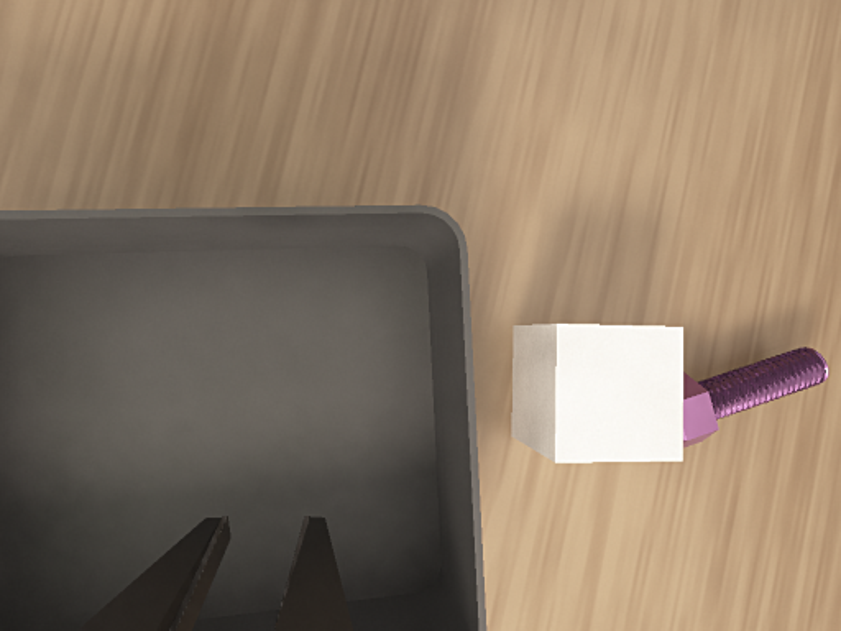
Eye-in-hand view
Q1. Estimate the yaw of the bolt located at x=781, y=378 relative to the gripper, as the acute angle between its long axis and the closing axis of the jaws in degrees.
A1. 16

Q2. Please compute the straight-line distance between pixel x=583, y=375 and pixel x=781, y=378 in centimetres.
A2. 9.4

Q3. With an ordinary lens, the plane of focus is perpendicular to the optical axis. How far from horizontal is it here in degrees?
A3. 9

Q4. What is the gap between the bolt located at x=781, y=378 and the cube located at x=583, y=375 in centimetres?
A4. 0.7

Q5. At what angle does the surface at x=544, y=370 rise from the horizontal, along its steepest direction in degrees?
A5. 90

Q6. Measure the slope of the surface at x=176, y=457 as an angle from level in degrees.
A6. 0

